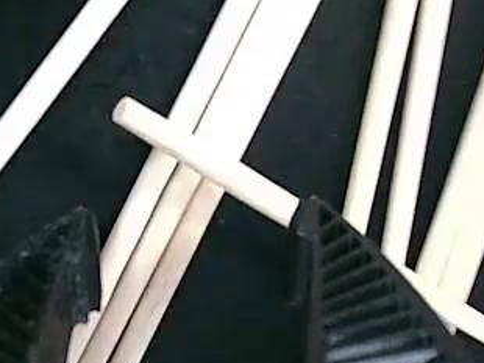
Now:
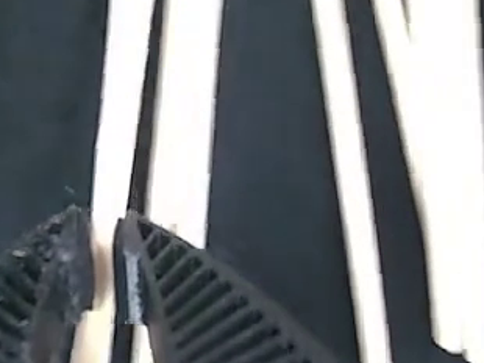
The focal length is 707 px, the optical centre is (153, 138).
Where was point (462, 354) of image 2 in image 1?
out of view
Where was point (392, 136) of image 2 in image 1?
hidden
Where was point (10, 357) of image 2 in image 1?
on the gripper
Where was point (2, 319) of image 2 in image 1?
on the gripper
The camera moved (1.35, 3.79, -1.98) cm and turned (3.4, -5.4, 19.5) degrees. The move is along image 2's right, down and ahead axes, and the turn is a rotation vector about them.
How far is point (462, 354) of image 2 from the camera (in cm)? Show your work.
In image 1: out of view, so can't triangulate
Estimated depth ≈ 19.8 cm
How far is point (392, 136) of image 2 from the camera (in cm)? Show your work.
In image 1: hidden, so can't triangulate
Estimated depth ≈ 18.6 cm
